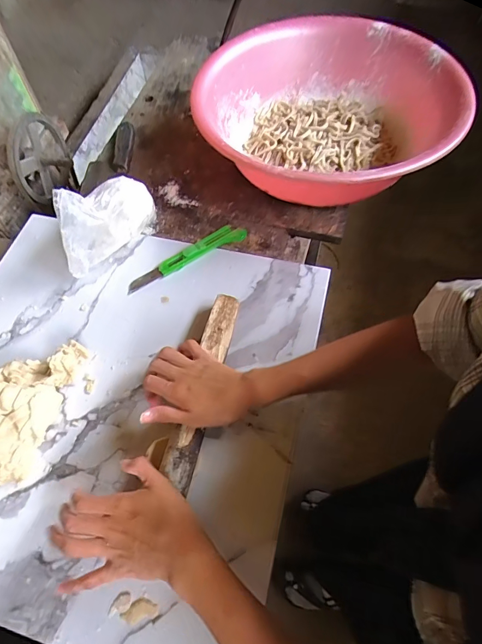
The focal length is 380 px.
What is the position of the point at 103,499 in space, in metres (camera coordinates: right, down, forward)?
(-0.133, 0.173, 0.364)

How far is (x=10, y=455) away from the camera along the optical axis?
41.4cm

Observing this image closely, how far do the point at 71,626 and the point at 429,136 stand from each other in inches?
36.93

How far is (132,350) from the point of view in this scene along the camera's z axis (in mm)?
501

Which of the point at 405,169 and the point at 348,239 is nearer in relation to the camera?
the point at 405,169

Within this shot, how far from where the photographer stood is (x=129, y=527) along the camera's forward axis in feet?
1.128

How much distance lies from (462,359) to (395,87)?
1.885 ft

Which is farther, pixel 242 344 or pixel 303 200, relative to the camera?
pixel 303 200

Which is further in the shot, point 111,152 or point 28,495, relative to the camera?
point 111,152

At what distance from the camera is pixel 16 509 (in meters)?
0.417

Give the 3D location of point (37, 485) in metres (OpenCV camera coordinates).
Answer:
(-0.232, 0.186, 0.427)

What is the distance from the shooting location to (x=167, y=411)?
0.395 m

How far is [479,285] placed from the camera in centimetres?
34.5

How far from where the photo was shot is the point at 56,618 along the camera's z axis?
372mm

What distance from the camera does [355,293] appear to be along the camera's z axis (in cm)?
154.2

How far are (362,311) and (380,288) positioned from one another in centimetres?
34.6

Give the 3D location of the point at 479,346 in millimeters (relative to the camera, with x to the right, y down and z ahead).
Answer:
(201, 21, 318)

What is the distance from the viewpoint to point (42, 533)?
40.4cm

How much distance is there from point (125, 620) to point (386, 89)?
86.1cm

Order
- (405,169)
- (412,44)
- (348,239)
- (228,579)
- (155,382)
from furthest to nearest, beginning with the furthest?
1. (348,239)
2. (412,44)
3. (405,169)
4. (155,382)
5. (228,579)

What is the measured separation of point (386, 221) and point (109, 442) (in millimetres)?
1384

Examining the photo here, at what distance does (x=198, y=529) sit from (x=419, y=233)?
1.589 metres

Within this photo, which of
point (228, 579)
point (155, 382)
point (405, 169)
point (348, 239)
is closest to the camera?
point (228, 579)
